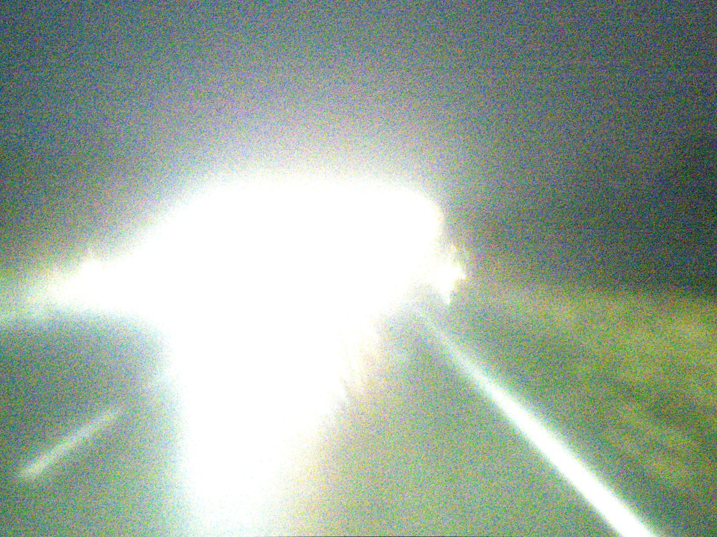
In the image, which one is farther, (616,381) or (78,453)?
(616,381)

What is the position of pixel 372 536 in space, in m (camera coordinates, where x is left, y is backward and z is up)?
(-0.07, -8.18, -1.42)

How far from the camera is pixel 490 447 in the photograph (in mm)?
11566

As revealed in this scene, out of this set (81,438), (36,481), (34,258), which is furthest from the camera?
(34,258)

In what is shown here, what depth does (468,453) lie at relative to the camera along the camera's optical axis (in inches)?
450

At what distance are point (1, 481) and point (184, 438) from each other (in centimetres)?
228

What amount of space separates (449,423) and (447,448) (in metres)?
1.28

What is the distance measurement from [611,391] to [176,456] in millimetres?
6650

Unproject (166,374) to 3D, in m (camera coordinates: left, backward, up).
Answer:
(2.18, -17.47, -1.20)

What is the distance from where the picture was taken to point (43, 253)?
46008 millimetres

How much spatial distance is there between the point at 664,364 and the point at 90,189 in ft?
130

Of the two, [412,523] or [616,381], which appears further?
[616,381]

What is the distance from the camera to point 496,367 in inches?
775

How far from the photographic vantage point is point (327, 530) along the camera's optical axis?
8216 mm

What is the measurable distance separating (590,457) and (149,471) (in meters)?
2.90

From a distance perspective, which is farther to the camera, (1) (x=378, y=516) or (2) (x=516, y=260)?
(2) (x=516, y=260)

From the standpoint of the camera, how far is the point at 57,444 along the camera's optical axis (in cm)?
1172

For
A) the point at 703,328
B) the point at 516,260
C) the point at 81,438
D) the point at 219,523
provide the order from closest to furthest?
the point at 219,523 → the point at 81,438 → the point at 703,328 → the point at 516,260

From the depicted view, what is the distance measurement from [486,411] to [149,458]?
181 inches

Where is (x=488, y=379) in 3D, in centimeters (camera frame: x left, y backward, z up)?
(-147, -1729, -125)

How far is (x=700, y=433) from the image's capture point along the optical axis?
13.4m

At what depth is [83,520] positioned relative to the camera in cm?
842

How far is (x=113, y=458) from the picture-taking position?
10.6 m
